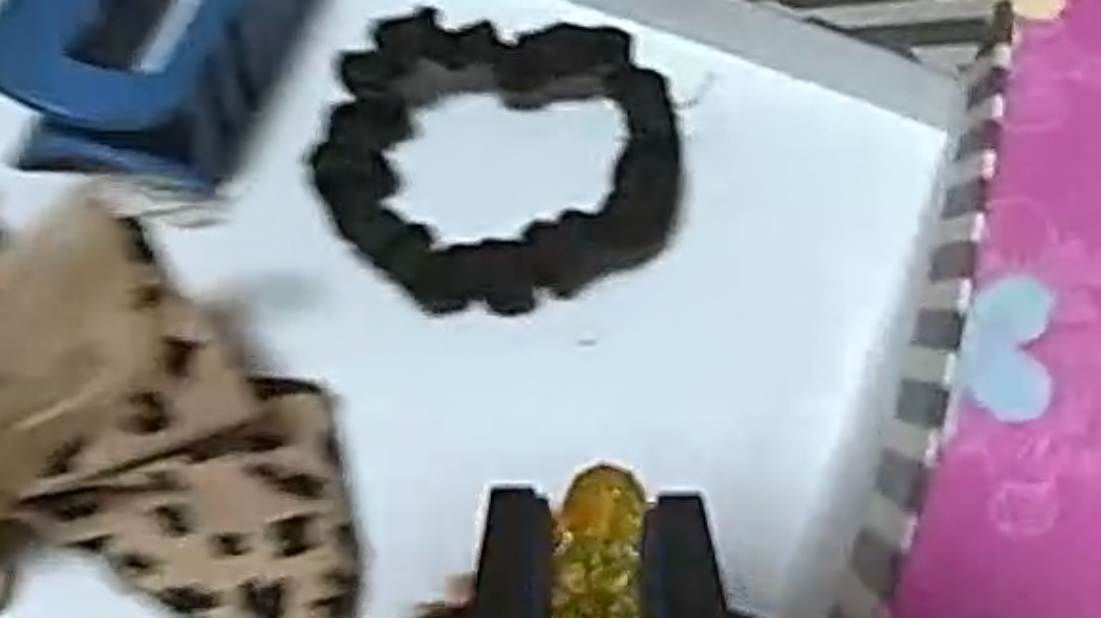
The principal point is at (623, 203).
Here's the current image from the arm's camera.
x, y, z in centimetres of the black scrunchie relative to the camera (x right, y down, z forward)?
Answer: (-2.8, -3.2, 21.0)
